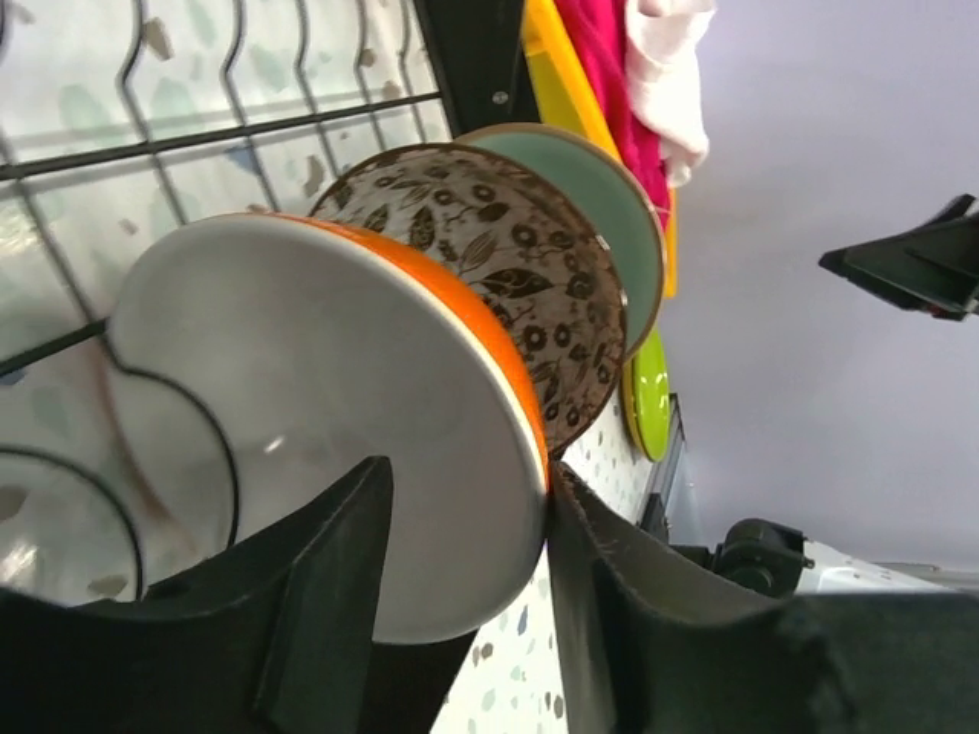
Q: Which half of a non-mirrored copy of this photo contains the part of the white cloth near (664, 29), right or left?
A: right
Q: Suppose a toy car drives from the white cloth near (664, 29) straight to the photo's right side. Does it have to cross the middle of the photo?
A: no
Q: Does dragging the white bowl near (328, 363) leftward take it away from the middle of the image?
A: yes
